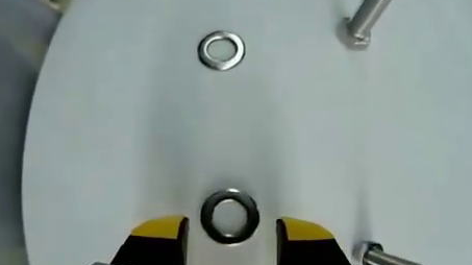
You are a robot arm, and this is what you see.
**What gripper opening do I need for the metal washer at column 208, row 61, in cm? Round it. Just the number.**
3

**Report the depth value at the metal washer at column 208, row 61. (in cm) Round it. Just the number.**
16

